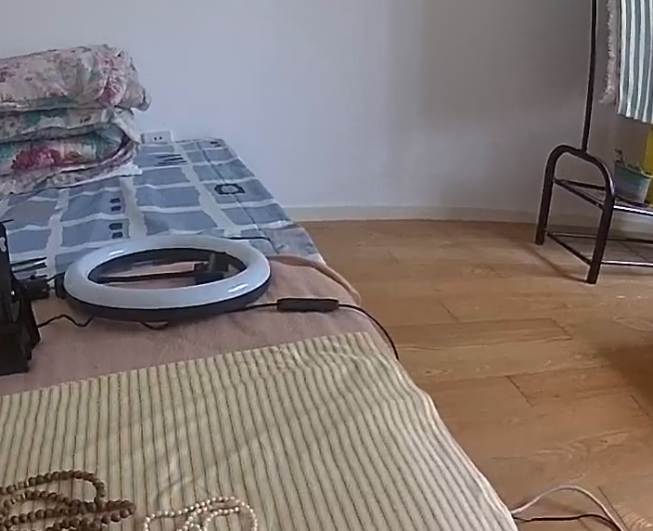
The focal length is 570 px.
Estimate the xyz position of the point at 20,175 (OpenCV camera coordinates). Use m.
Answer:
(-0.668, -0.237, 1.163)

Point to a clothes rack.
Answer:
(591, 8)

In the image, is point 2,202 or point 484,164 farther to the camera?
point 484,164

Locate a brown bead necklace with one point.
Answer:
[35, 515]

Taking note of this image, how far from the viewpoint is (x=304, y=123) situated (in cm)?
183.1

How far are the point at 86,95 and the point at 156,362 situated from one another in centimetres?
82.8

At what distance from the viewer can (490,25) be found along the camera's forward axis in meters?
1.87

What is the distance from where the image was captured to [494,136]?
204.4 cm

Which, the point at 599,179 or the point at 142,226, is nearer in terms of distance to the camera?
the point at 142,226

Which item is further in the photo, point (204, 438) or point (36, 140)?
point (36, 140)

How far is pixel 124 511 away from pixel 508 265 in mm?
1606

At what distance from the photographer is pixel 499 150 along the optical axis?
2.07m

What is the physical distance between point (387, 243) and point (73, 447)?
4.883ft

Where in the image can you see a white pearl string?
(202, 524)

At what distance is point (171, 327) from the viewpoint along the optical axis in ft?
1.96

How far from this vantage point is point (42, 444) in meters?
0.40

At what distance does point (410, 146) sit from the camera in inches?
77.54

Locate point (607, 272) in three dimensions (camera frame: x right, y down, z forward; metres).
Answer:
(0.985, -0.039, 1.838)

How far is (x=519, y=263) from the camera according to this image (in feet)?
5.89

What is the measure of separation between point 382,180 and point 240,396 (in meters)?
1.59

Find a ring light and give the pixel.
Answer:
[170, 278]
